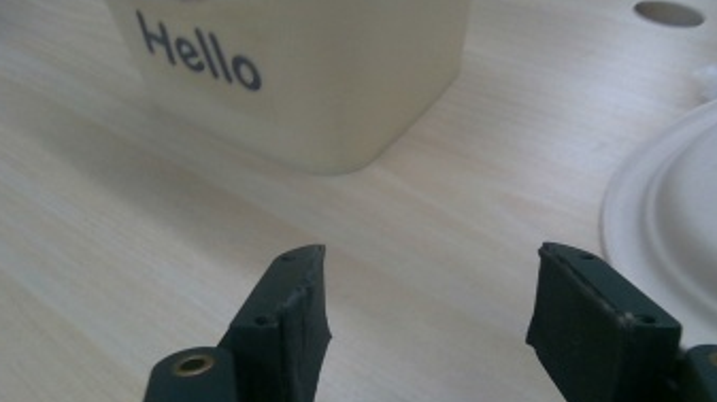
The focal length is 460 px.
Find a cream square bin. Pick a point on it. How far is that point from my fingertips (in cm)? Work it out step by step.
Where the fingertips would meet: at (425, 271), depth ≈ 11.2 cm
Cream square bin: at (303, 69), depth ≈ 16.9 cm
Forward = object depth - fingertip depth = 16.9 - 11.2 = 5.7 cm
Right of the fingertips ≈ -4.0 cm
Down from the fingertips ≈ -7.1 cm
Distance = √(forward² + right² + down²) = √(5.7² + (-4.0)² + (-7.1)²) = 9.9 cm
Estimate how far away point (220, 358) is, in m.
0.07
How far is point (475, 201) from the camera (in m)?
0.21
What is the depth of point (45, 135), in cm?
23.7
